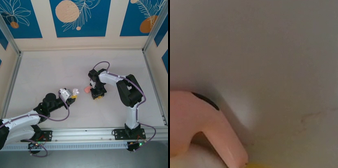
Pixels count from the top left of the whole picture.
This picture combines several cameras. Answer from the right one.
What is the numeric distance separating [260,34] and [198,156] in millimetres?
36

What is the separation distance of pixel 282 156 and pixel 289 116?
15 millimetres

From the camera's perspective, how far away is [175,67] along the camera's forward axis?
70 mm

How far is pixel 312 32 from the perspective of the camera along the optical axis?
6.6 cm

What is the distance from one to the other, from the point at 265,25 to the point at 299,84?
0.056ft

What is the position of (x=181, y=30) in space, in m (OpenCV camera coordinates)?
(-0.015, -0.011, 0.064)

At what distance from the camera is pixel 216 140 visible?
7.8 centimetres

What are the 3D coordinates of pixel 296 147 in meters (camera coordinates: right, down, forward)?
(0.011, 0.016, 0.088)

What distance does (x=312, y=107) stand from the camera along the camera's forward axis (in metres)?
0.079

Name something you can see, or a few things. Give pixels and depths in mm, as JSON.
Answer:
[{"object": "coral-pink earbud", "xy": [173, 125], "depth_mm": 69}]

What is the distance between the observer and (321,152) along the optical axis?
3.54 inches

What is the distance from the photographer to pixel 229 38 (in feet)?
0.216

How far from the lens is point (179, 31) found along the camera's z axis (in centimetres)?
6.4

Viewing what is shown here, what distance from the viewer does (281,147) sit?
0.289ft

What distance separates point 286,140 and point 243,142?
11 millimetres
